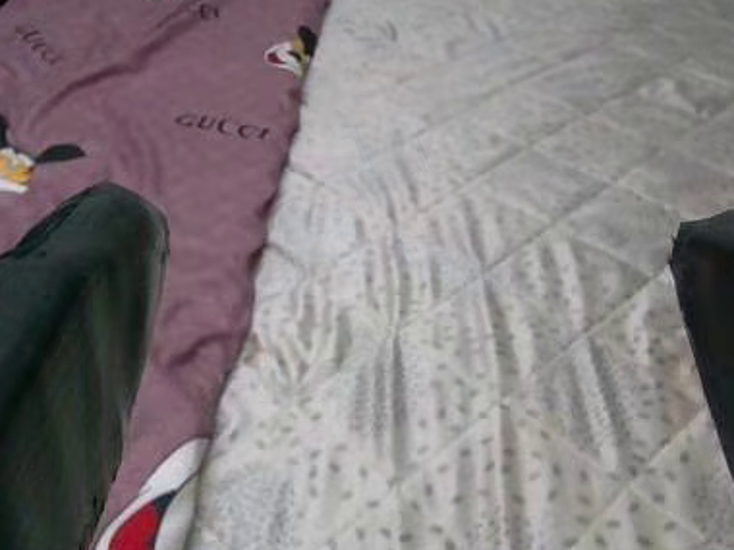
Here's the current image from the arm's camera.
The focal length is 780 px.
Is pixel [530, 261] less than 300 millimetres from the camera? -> no
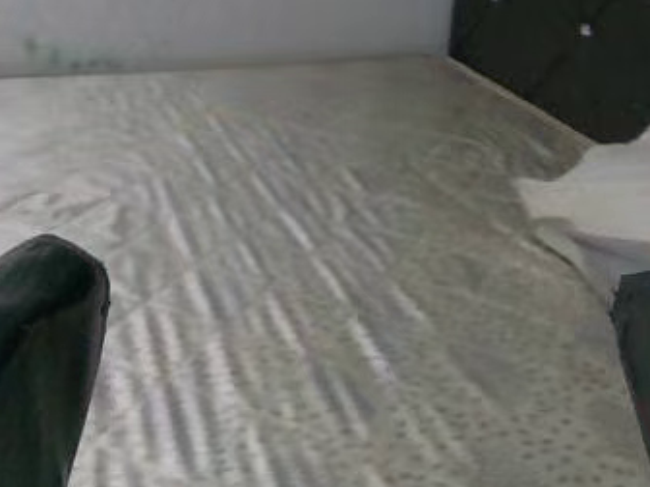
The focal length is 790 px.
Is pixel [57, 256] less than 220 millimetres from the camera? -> yes
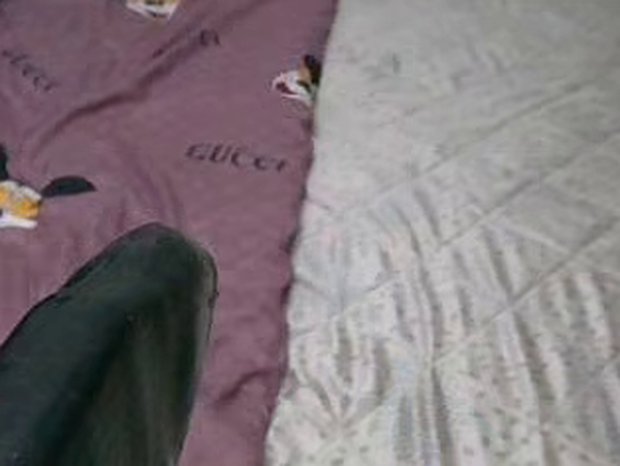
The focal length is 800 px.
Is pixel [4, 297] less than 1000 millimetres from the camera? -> yes
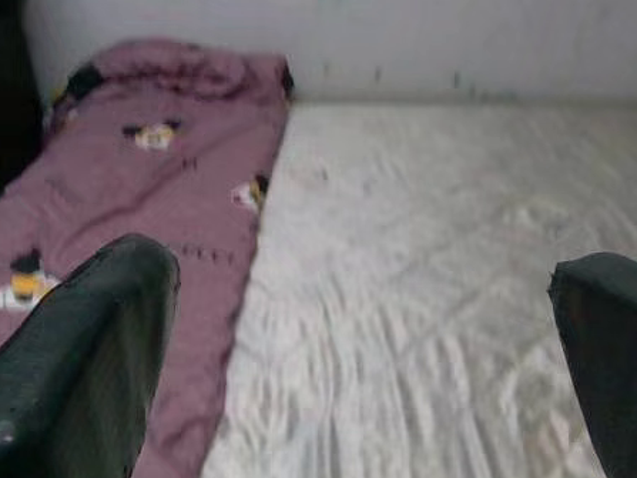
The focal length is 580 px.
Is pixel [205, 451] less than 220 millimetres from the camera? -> no
